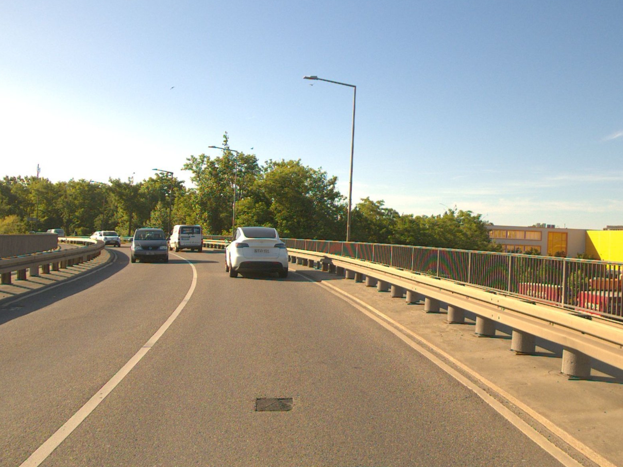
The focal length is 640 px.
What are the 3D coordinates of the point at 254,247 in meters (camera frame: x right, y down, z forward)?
(-1.80, 0.41, 20.17)

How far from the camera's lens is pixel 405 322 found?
10465 mm

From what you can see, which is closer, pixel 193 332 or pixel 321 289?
pixel 193 332

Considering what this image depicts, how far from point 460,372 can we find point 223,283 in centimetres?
1248

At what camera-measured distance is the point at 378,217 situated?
79041 millimetres

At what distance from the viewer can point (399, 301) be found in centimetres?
1317

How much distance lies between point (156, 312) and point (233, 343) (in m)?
3.78

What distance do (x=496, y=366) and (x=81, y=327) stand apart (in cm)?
660

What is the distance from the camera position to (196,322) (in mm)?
10701

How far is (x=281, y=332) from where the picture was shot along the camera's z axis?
9722 millimetres

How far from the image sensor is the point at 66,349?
27.7 feet

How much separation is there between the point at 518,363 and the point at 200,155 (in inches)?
2624

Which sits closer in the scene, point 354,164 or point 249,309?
point 249,309

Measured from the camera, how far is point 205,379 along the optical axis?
679 centimetres

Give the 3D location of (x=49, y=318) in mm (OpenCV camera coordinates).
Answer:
(-4529, 1405, 11226)

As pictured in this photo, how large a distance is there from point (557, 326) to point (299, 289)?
1097 cm

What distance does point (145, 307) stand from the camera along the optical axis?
506 inches

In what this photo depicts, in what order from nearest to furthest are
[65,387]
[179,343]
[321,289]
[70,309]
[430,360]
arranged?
[65,387] → [430,360] → [179,343] → [70,309] → [321,289]

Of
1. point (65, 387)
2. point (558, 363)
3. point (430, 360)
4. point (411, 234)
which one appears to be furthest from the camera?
point (411, 234)

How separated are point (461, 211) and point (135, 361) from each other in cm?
6559

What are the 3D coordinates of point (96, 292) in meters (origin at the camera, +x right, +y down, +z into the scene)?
(-5.29, 1.39, 15.95)

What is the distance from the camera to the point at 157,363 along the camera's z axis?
7.48 m

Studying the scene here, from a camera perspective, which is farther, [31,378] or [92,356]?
[92,356]
